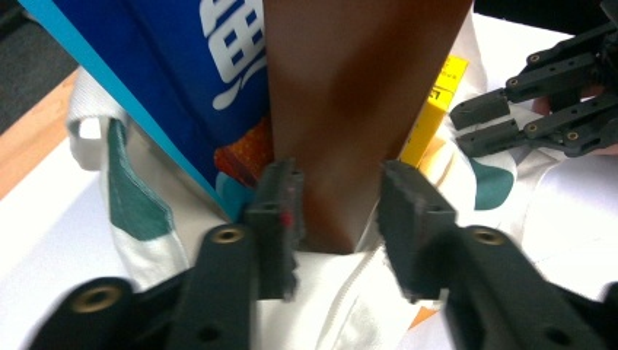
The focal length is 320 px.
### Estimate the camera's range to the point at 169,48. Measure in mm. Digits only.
92

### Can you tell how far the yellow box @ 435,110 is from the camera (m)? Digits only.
0.149

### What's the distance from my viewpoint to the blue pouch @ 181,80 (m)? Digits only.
0.101

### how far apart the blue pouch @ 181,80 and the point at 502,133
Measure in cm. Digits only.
20.6

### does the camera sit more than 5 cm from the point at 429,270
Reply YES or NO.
YES

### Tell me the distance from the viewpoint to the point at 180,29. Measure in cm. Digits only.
9.1

